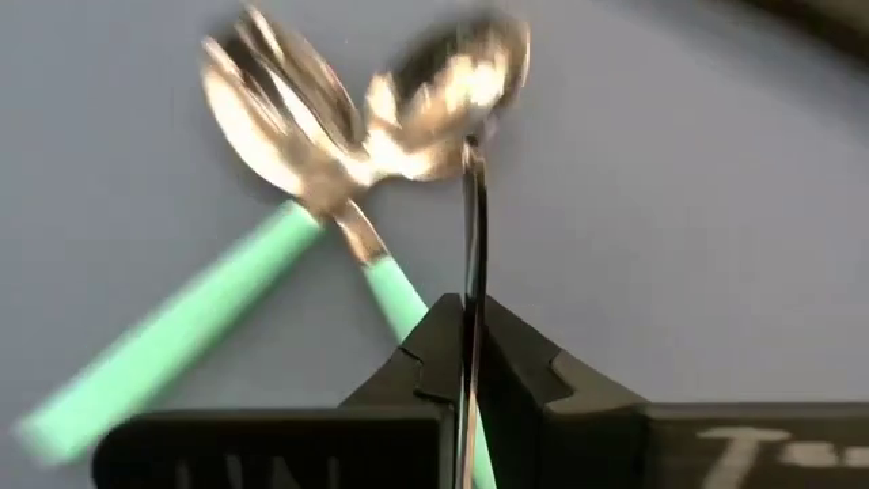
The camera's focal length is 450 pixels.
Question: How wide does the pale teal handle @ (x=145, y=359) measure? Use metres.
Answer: Around 0.021 metres

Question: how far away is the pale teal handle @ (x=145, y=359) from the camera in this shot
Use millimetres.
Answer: Around 147 millimetres

